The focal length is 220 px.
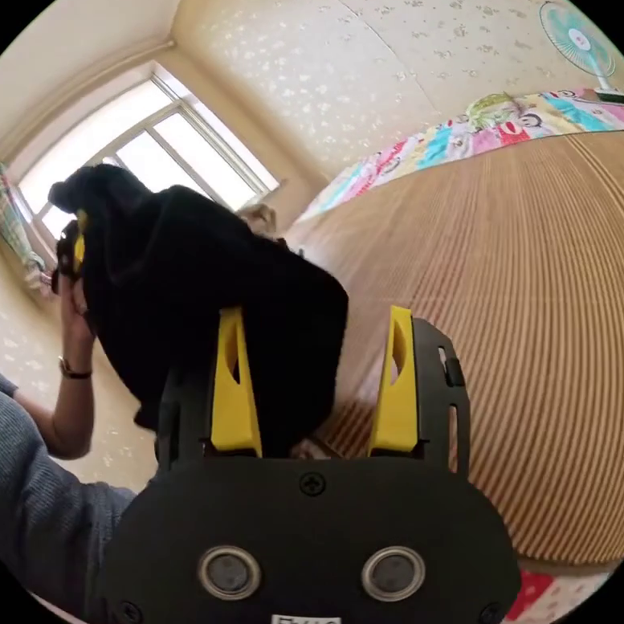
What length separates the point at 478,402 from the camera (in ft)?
0.452

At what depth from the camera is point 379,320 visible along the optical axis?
281mm

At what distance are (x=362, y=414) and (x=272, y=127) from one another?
202.5 centimetres

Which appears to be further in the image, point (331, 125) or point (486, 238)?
point (331, 125)

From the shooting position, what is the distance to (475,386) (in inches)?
5.80

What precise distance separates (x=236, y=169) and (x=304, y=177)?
57.5 centimetres

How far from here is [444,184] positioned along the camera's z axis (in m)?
0.417

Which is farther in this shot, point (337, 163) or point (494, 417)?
point (337, 163)

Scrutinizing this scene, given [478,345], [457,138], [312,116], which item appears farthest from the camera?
[312,116]

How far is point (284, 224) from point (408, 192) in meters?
1.262

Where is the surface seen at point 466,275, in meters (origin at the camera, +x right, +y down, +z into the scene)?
(0.183, -0.042, 0.226)

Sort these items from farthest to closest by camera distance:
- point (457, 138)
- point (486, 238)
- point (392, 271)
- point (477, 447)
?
point (457, 138)
point (392, 271)
point (486, 238)
point (477, 447)

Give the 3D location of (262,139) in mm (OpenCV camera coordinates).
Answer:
(-402, -1397, 1479)

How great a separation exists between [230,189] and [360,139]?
1.062 meters

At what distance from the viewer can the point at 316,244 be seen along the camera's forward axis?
2.231 ft

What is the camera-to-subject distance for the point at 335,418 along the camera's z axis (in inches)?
8.68

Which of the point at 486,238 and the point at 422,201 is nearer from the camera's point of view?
the point at 486,238

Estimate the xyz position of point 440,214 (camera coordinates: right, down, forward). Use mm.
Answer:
(236, -177, 350)

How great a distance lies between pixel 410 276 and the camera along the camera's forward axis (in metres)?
0.297

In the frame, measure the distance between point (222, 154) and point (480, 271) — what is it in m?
2.019

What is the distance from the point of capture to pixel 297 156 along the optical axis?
5.151ft

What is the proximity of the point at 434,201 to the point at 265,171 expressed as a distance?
5.226 ft

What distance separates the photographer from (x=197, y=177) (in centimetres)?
142.3
